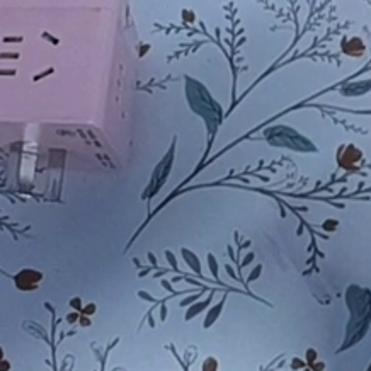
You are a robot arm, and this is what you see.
measured depth of the spot at pixel (300,123):
24.3 cm
measured depth of the loose pink cube at pixel (43,70):
19.2 cm
measured depth of the spot at pixel (55,351):
22.8 cm
measured depth of the spot at pixel (221,51):
25.4 cm
measured depth of the spot at pixel (186,287):
23.0 cm
